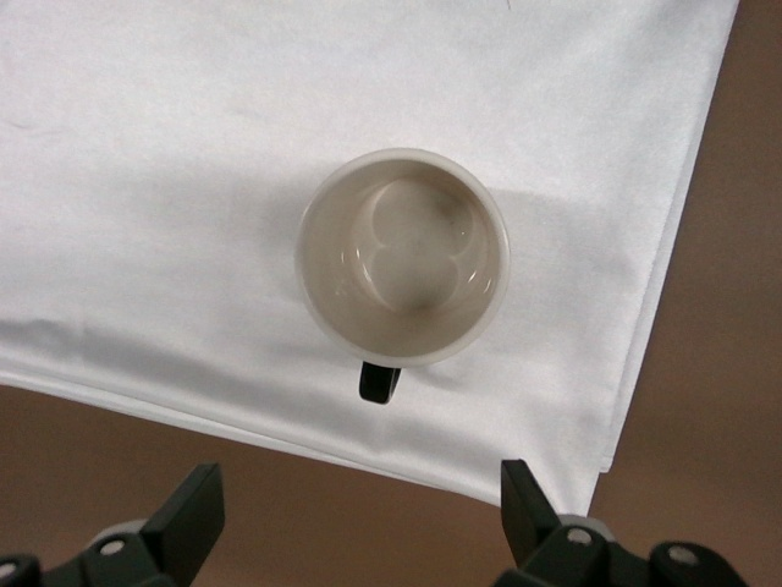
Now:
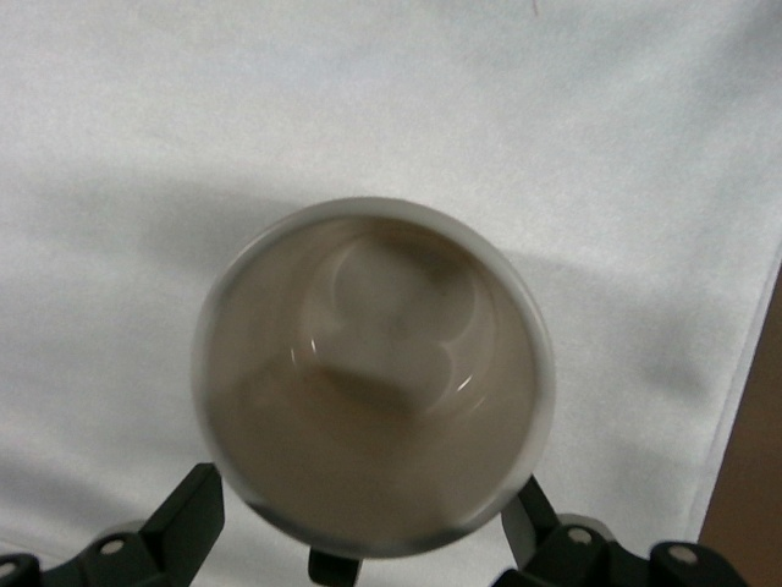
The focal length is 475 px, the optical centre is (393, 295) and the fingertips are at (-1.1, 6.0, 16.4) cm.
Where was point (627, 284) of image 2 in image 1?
[581, 202]
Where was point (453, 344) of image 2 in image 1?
[459, 257]
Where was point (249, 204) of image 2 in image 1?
[309, 159]
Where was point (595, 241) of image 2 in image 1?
[557, 172]
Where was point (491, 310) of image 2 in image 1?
[484, 230]
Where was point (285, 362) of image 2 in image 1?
[347, 272]
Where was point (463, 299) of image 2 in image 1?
[465, 224]
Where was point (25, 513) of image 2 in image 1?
[164, 384]
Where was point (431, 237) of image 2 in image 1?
[441, 178]
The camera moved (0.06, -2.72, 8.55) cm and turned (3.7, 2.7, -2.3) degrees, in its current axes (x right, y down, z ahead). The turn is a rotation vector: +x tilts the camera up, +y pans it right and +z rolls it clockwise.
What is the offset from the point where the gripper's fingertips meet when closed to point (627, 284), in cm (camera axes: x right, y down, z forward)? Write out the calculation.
Match in image 1: (581, 202)
Lens distortion: small
Corrected for the turn = (581, 202) rotated by (-3.7, -2.7, 2.3) degrees = (557, 242)
Shift in x = 557 - 627 = -70 px
Pixels from centre = 557 - 393 = 164 px
Depth = (focal length · move right - pixels from centre · move ahead) / shift = (475 · 0.06 - 164 · 8.55) / (-70) = (28.5 - 1402.2) / (-70) = -1373.7 / (-70) = 19.6 cm
Right of the camera = (x - centre x) · depth / focal length = (627 - 393) · 19.6 / 475 = 9.7 cm
Down from the camera = (y - centre y) · depth / focal length = (284 - 295) · 19.6 / 475 = -0.5 cm
Offset = (right, down, depth) - fingertips = (9.7, -0.5, 19.6) - (-1.1, 6.0, 16.4) = (10.8, -6.5, 3.2) cm
Would the fingertips close on that exact spot? no
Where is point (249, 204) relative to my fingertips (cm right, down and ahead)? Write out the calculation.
Match in image 1: (309, 159)
Lens distortion: small
Corrected for the turn = (309, 159) rotated by (-3.7, -2.7, 2.3) degrees = (292, 187)
Shift in x = 292 - 249 = 43 px
Pixels from centre = 292 - 393 = -101 px
Depth = (focal length · move right - pixels from centre · move ahead) / shift = (475 · 0.06 - (-101) · 8.55) / 43 = (28.5 - (-863.55)) / 43 = 892.05 / 43 = 20.7 cm
Right of the camera = (x - centre x) · depth / focal length = (249 - 393) · 20.7 / 475 = -6.3 cm
Down from the camera = (y - centre y) · depth / focal length = (204 - 295) · 20.7 / 475 = -4.0 cm
Offset = (right, down, depth) - fingertips = (-6.3, -4.0, 20.7) - (-1.1, 6.0, 16.4) = (-5.2, -10.0, 4.3) cm
Would the fingertips close on that exact spot? no
